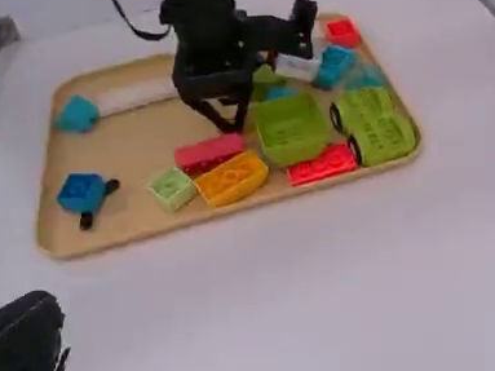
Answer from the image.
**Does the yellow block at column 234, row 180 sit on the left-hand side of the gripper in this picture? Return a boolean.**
true

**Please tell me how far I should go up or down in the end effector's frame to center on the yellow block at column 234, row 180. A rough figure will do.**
17 cm down

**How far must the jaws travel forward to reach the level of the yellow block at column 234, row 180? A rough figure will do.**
33 cm

